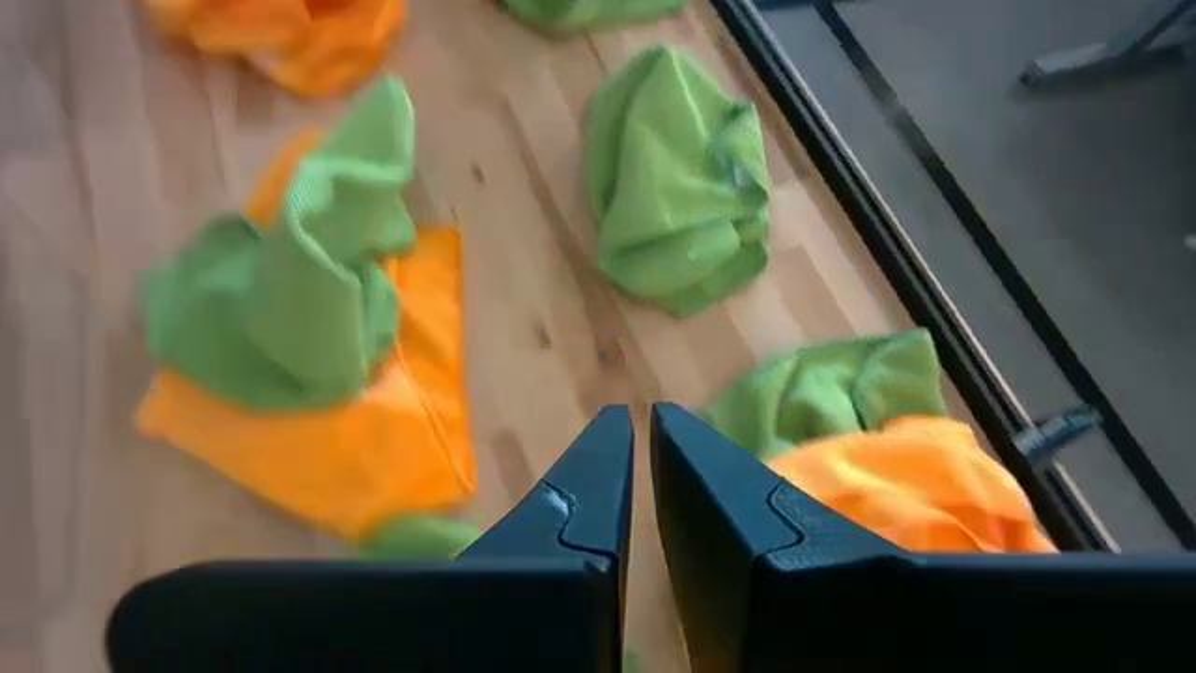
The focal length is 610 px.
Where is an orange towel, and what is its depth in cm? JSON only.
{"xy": [907, 477], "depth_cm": 34.3}
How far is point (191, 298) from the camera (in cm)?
34.2
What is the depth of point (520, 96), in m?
0.50
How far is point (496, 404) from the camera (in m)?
0.40
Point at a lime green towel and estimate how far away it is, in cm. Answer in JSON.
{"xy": [675, 139], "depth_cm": 44.5}
